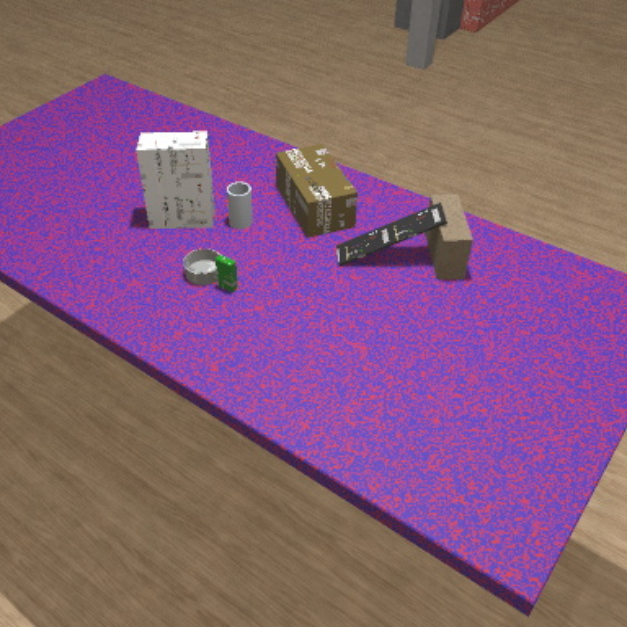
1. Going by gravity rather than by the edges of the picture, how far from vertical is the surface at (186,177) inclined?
Approx. 0 deg.
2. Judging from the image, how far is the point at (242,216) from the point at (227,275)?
Approx. 152 mm.
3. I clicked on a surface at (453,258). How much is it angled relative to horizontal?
Approx. 90 deg.
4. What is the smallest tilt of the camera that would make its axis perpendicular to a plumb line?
Approx. 44 deg.
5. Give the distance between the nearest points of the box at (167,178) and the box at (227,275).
Approx. 135 mm.
